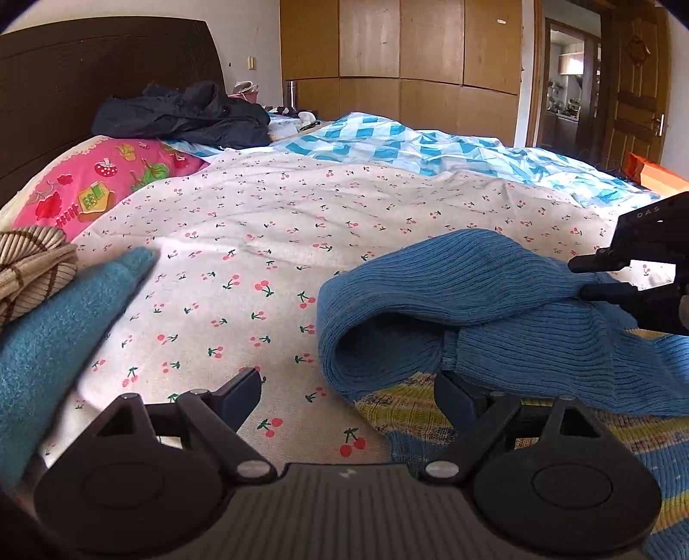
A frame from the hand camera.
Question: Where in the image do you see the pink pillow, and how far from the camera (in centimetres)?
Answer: (x=99, y=182), 38.5 centimetres

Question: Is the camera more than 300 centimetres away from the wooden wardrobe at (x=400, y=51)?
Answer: no

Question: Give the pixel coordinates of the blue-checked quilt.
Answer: (x=430, y=147)

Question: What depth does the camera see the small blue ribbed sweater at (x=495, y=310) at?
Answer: Roughly 18.3 centimetres.

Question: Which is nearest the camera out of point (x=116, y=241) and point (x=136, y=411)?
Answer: The closer one is point (x=136, y=411).

